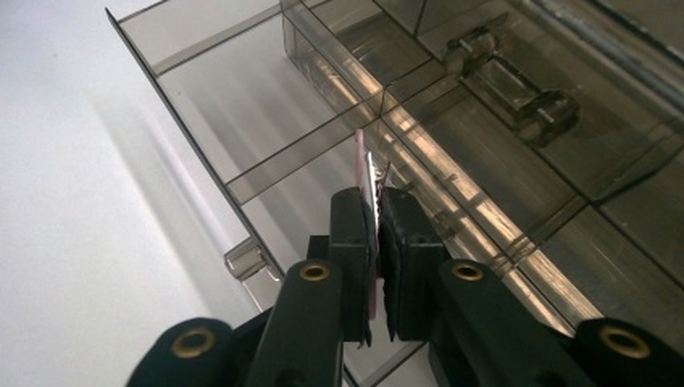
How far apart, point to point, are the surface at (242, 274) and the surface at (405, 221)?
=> 2.0 inches
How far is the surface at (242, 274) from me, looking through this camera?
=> 4.0 inches
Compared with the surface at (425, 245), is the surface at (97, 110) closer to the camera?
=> no
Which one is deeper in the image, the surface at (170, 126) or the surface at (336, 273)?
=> the surface at (170, 126)
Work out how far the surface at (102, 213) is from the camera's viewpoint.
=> 6.1 inches
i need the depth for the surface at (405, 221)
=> 3.2 inches
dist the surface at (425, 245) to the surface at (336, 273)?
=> 0.8 inches
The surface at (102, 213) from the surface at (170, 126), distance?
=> 2.0 inches
